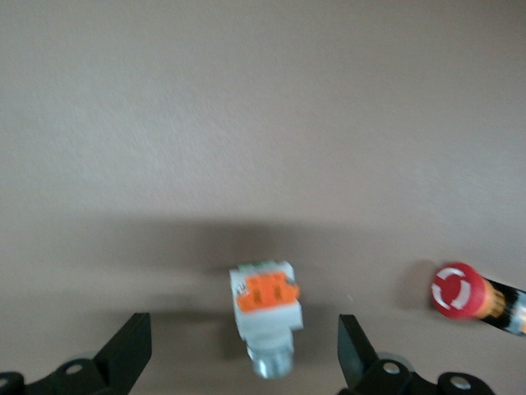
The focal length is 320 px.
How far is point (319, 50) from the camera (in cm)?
21.3
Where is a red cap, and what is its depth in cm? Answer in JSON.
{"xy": [457, 287], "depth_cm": 21.3}
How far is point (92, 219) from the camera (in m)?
0.19
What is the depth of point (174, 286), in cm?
19.9
